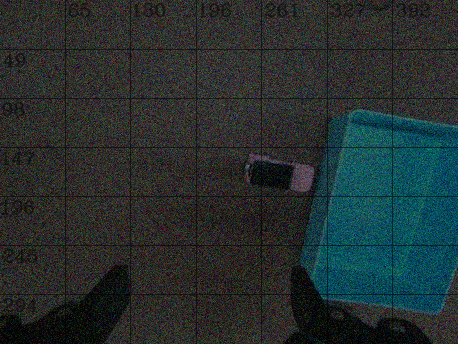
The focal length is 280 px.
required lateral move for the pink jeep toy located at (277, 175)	Right.
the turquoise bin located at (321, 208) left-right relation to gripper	Right.
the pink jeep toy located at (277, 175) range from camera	49.5 centimeters.
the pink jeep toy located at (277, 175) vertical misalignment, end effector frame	1.7 centimeters up.
